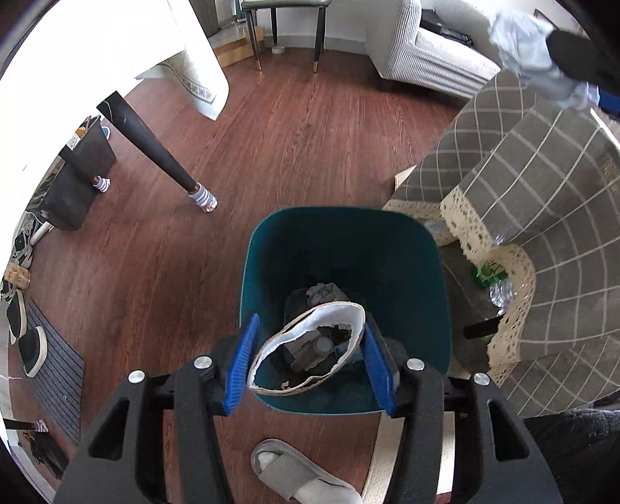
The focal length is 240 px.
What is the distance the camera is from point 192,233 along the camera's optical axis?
57.7 cm

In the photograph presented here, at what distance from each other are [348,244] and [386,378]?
29.1 centimetres

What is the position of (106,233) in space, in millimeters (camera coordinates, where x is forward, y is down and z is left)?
(575, -76, 667)

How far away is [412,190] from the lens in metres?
0.411

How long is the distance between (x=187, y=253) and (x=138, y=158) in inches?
21.13

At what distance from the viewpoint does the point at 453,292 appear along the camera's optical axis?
1.303 ft

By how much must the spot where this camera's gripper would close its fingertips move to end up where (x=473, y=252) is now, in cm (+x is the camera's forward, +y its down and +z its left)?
(7.1, -3.9, -16.9)

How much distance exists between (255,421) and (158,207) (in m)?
0.640

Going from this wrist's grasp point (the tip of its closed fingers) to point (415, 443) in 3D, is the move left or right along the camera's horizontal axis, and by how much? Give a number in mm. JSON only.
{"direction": "right", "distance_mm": 26}

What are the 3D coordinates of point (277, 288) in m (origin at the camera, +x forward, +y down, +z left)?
(0.417, 0.056, 0.054)

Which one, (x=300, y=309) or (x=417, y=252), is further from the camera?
(x=300, y=309)

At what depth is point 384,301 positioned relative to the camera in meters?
0.419

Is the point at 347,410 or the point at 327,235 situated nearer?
the point at 347,410

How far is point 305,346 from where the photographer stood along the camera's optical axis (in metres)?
0.462

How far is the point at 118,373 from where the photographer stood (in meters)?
0.423

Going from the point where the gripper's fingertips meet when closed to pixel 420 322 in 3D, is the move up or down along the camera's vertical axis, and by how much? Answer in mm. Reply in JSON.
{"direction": "down", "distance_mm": 52}

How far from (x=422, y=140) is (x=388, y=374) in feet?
2.999

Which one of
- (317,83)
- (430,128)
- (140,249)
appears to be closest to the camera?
(140,249)

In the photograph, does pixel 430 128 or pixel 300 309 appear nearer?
pixel 300 309

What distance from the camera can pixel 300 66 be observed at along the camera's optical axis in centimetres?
96.5

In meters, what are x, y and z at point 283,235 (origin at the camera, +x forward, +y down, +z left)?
(0.308, -0.028, 0.032)

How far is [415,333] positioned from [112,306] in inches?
28.48

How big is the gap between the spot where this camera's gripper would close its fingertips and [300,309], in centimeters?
37.8

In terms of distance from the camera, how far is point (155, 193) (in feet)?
2.069

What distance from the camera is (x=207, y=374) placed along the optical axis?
0.067 m

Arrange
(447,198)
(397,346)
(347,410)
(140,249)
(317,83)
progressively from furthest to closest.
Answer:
1. (317,83)
2. (140,249)
3. (447,198)
4. (347,410)
5. (397,346)

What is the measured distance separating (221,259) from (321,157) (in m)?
0.420
